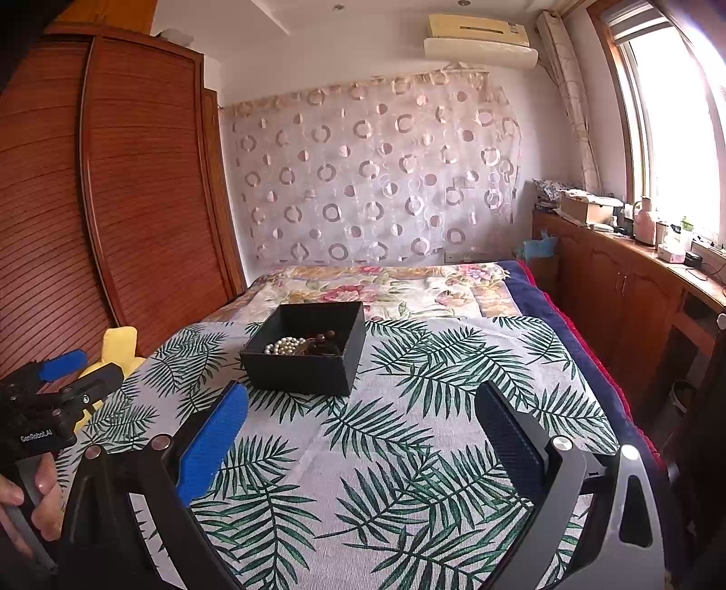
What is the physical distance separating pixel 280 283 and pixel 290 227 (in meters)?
0.97

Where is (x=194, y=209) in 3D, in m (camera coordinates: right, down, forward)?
(-0.800, -0.463, 1.108)

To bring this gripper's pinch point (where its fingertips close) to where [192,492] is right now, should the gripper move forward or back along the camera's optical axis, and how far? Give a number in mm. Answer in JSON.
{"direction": "back", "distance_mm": 73}

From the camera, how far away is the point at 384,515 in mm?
171

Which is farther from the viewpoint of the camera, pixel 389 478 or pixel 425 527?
pixel 389 478

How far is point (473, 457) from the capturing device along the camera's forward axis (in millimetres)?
205

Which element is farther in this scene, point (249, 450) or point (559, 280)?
point (559, 280)

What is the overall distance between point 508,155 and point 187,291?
2245mm

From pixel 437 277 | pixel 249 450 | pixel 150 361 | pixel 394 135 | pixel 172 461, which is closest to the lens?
pixel 172 461

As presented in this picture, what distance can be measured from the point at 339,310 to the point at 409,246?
1.85 m

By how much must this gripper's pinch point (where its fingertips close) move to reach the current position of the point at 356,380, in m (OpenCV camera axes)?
(-0.007, 0.051, 0.196)

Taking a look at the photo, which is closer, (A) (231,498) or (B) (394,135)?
(A) (231,498)

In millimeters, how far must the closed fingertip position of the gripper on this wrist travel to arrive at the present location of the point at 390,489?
132

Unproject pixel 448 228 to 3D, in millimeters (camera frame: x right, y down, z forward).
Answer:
(664, -592, 2017)

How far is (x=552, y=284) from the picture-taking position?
155.7 cm

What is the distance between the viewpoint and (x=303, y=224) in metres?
2.17

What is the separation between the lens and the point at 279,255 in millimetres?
2304

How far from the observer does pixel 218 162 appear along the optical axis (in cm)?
183.8

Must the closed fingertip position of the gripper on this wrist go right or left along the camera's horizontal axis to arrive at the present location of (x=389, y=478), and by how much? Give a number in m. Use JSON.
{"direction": "right", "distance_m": 0.022}

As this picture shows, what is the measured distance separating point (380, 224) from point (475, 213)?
739mm

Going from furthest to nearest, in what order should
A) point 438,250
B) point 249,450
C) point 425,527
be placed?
point 438,250 > point 249,450 > point 425,527

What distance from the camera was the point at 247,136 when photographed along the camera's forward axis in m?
1.87

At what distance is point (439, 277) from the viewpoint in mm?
1339

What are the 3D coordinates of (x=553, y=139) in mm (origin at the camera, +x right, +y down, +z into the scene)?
(1519, -1323, 1520)

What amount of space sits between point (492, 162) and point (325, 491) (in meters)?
2.19

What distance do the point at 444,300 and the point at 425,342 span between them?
0.78 meters

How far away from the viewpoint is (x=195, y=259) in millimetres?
1143
